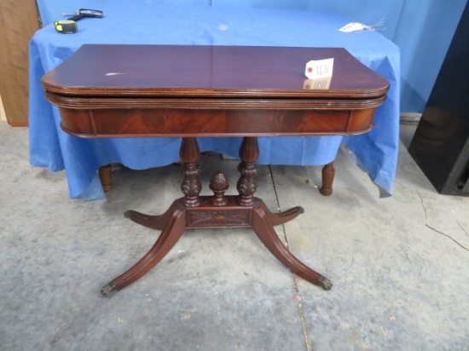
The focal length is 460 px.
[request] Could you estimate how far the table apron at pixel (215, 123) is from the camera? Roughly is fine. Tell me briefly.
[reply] Roughly 1.2 m from the viewpoint.
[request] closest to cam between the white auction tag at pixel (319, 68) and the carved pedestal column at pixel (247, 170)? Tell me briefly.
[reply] The white auction tag is closer.
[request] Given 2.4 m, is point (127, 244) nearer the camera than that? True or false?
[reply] true
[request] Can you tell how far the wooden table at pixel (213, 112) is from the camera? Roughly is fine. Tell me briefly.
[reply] Around 1.2 m.
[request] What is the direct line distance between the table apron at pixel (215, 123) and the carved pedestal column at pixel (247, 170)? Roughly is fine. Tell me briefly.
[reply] Approximately 0.4 m.
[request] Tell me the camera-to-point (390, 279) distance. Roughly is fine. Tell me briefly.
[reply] Maybe 1.6 m.
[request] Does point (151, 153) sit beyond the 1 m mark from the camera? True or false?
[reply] true
